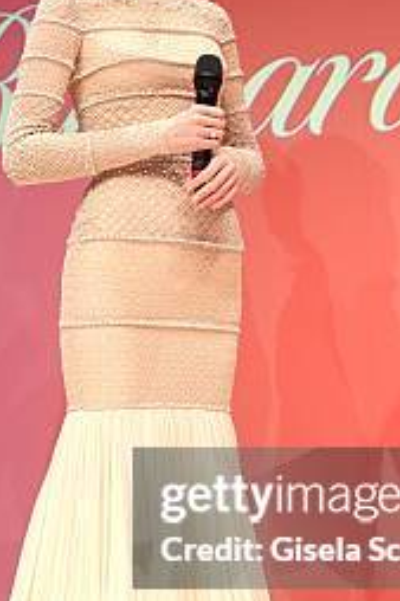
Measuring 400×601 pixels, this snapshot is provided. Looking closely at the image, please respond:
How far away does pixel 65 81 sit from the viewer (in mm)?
3211

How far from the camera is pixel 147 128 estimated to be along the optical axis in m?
3.14

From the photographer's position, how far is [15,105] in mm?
3233

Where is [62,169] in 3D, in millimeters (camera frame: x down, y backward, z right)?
(-234, -3156, -244)

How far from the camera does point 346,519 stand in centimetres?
393

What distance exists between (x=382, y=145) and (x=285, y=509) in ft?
2.74

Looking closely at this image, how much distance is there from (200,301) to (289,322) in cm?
79

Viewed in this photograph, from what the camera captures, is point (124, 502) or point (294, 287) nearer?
point (124, 502)

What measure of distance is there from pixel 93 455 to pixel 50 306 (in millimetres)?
984

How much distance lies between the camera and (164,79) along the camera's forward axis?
321cm

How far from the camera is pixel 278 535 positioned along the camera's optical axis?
375 cm

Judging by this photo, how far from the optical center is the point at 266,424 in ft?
13.0

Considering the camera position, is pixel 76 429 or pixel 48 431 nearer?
pixel 76 429

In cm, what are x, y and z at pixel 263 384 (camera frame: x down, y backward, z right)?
(19, -396, 14)

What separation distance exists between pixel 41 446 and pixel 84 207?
995 mm

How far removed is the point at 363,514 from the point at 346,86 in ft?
3.13

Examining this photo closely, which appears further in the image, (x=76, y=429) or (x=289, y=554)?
(x=289, y=554)

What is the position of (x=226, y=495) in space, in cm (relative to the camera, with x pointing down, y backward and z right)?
(35, -322, 5)

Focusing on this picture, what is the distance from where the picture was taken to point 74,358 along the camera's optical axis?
126 inches

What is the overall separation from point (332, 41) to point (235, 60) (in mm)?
627

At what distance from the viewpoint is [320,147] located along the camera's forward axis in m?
3.97
